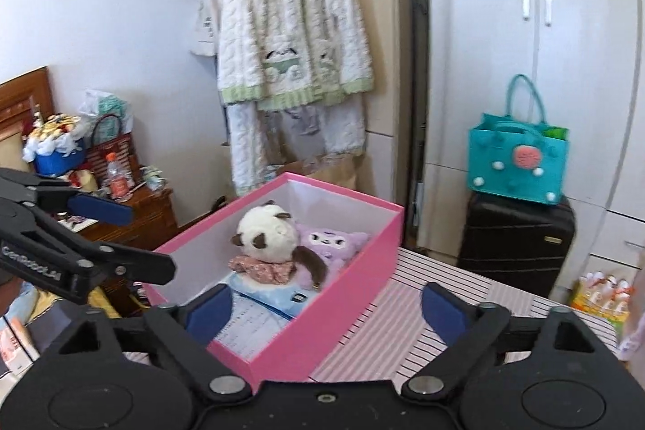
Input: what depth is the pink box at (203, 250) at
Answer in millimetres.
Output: About 432 millimetres from the camera.
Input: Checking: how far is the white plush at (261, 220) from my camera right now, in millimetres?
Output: 418 millimetres, roughly.
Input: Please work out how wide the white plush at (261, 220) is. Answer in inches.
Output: The white plush at (261, 220): about 2.8 inches.
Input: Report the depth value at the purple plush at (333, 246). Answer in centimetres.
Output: Around 43.4 centimetres.
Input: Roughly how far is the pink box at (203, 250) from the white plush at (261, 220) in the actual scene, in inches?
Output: Around 3.7 inches, point to point.
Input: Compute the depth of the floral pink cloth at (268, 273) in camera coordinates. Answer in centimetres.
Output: 41.2 centimetres.
